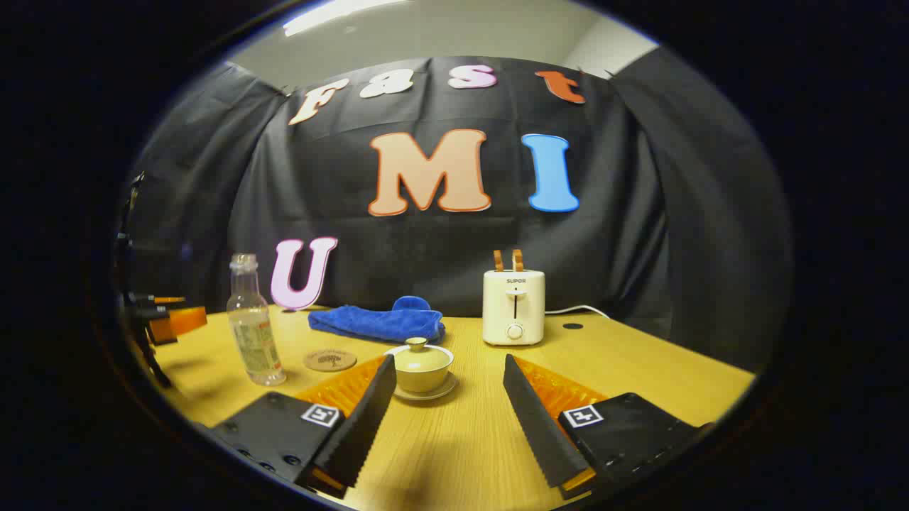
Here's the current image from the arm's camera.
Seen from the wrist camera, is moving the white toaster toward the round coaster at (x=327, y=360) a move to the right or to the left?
Left
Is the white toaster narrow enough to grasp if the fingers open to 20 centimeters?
Yes
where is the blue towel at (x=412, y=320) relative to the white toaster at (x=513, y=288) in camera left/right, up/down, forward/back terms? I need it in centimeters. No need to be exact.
21 centimeters left, 9 centimeters down and 7 centimeters forward
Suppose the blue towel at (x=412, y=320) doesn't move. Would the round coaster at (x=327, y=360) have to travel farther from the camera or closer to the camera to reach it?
Farther
